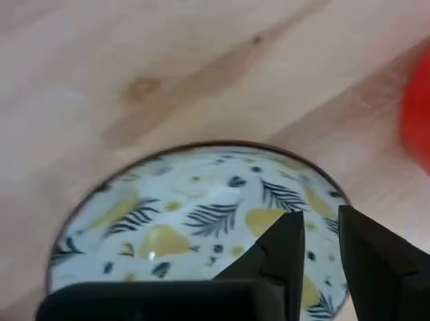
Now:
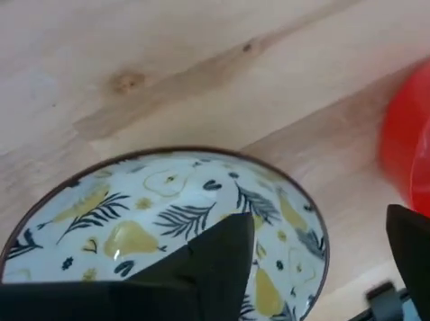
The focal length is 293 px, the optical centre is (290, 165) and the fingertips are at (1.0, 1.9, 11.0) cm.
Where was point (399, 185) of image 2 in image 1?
[425, 166]
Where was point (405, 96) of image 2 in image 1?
[424, 71]
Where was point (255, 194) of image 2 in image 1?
[280, 186]
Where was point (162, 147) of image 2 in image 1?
[185, 145]
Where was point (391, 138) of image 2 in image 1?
[412, 118]
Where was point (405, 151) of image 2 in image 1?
[427, 130]
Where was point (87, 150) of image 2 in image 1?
[116, 156]
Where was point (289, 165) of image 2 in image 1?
[313, 153]
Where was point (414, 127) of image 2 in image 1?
out of view
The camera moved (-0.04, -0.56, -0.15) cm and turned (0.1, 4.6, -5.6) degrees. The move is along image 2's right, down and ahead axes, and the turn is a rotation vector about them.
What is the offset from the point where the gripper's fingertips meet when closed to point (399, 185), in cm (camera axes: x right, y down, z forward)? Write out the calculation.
Same point in image 1: (425, 166)
Lens distortion: small
With the camera's turn undone = (425, 166) rotated by (-0.1, -4.6, 5.6) degrees = (397, 178)
Parallax in y = 178 - 185 = -7 px, too small to triangulate
Depth by eye ~ 15.8 cm
Right of the camera = (x - centre x) * depth / focal length = (399 - 290) * 15.8 / 293 = 5.9 cm
Down from the camera = (y - centre y) * depth / focal length = (185 - 165) * 15.8 / 293 = 1.1 cm
Offset = (right, down, depth) - fingertips = (5.9, 1.1, 15.8) - (1.0, 1.9, 11.0) = (4.9, -0.8, 4.8) cm
Would the fingertips close on that exact spot? no
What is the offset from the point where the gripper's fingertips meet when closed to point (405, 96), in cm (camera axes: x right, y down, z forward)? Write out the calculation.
Same point in image 1: (424, 71)
Lens distortion: small
With the camera's turn undone = (424, 71) rotated by (-0.1, -4.6, 5.6) degrees = (405, 87)
Parallax in y = 87 - 96 = -9 px, too small to triangulate
Depth by eye ~ 16.4 cm
Right of the camera = (x - centre x) * depth / focal length = (405 - 290) * 16.4 / 293 = 6.4 cm
Down from the camera = (y - centre y) * depth / focal length = (96 - 165) * 16.4 / 293 = -3.9 cm
Offset = (right, down, depth) - fingertips = (6.4, -3.9, 16.4) - (1.0, 1.9, 11.0) = (5.4, -5.8, 5.4) cm
Would the fingertips close on that exact spot? no
